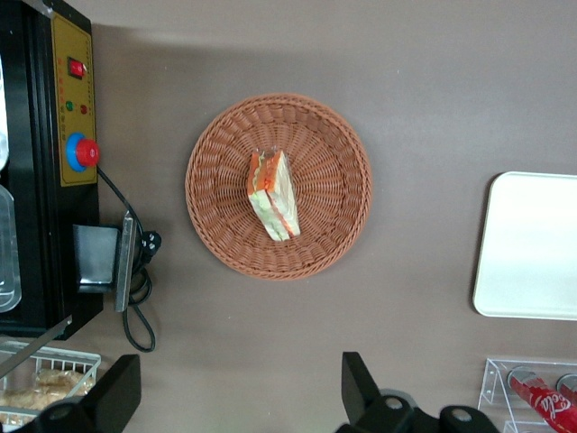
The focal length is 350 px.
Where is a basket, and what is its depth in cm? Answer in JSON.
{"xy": [216, 207], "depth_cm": 58.8}
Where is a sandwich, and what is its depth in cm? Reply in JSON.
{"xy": [273, 195], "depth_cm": 48.1}
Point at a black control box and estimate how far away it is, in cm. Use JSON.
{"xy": [54, 171], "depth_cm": 47.2}
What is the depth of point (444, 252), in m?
0.626
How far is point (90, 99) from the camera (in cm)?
54.3
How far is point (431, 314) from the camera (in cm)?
64.5
